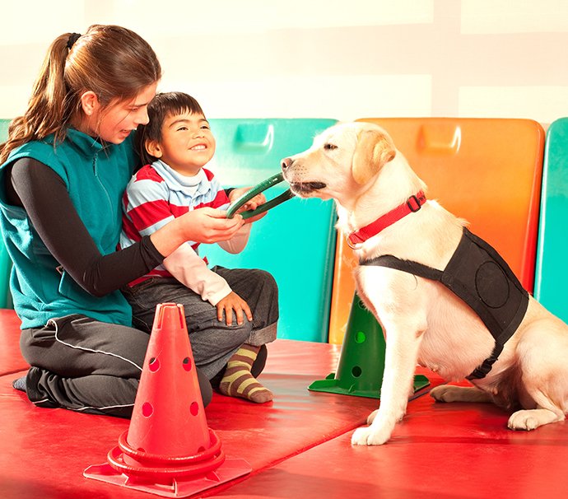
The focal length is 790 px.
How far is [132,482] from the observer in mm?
1636

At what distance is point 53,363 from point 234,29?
6.71 feet

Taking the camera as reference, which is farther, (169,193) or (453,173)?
(453,173)

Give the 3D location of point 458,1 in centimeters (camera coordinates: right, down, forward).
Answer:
(70, -100, 319)

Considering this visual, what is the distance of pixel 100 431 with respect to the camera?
1.97m

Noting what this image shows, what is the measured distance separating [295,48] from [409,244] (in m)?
1.75

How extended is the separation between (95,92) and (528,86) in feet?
5.88

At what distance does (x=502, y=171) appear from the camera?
295cm

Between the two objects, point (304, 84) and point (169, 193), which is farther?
point (304, 84)

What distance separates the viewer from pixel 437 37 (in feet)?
10.6

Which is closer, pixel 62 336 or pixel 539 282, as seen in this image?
pixel 62 336

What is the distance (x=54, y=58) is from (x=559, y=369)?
5.22ft

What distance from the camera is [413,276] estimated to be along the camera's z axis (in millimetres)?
2029

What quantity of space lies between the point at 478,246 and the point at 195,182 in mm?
849

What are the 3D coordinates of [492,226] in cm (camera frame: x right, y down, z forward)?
(77, -9, 293)

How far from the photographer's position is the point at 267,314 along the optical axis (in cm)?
242

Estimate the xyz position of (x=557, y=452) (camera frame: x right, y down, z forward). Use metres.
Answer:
(0.64, 0.48, 1.85)

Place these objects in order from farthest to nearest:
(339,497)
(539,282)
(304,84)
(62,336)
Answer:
(304,84) → (539,282) → (62,336) → (339,497)

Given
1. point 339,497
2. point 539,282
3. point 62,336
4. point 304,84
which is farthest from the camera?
point 304,84

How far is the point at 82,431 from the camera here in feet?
6.42

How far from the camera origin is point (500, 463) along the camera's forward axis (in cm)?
178

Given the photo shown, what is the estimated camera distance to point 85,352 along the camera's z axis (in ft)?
6.91

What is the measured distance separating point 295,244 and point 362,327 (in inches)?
33.0
